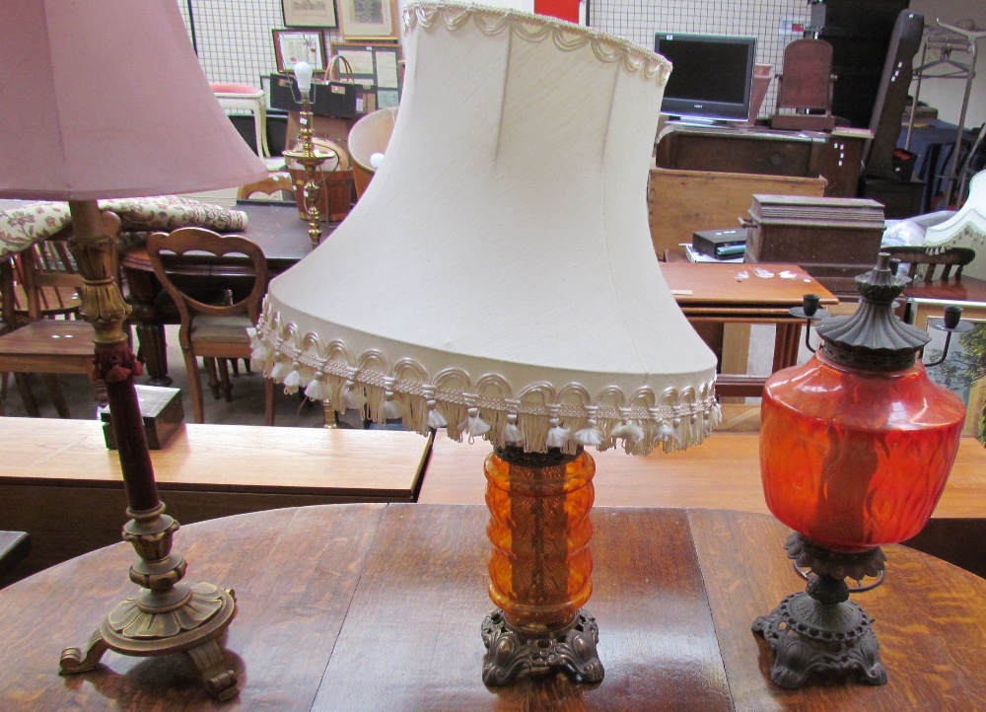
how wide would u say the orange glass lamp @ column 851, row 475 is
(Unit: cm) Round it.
20 cm
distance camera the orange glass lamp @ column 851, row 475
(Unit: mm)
1071 mm
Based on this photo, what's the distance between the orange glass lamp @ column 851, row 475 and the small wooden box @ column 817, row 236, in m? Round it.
1.75 m
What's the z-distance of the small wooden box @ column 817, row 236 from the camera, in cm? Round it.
268 cm
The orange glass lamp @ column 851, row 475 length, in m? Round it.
0.49 m
